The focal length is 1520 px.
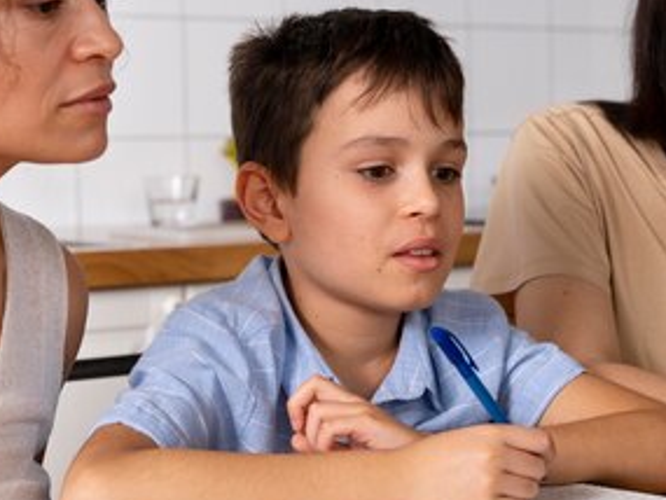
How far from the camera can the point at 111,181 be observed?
9.26 feet

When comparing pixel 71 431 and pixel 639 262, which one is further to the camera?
pixel 71 431

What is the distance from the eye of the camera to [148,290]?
2229 millimetres

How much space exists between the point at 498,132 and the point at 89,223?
0.96 meters

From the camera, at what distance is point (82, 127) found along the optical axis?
107 cm

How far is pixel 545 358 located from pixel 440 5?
2.04m

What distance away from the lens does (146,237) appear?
257cm

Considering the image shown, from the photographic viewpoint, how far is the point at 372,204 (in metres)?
1.19

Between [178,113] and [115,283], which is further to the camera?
[178,113]

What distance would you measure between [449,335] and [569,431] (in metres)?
0.18

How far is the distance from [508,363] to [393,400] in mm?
110

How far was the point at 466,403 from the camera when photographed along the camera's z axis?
4.03 feet

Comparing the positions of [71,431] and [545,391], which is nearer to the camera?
[545,391]

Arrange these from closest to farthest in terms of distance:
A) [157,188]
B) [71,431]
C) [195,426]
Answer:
[195,426], [71,431], [157,188]

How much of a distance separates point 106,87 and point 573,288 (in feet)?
1.92

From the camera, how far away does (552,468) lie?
1.07 meters

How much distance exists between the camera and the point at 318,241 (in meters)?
1.21

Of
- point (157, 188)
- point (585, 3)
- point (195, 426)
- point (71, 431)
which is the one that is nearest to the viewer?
point (195, 426)

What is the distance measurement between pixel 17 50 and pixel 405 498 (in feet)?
1.30

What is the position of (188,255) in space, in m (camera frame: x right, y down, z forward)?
(-0.21, 0.01, 2.22)

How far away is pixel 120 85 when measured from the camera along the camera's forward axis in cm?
280

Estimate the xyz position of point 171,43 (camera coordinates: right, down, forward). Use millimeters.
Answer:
(-303, -390, 2885)

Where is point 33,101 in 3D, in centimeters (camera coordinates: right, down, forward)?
(-20, -10, 104)
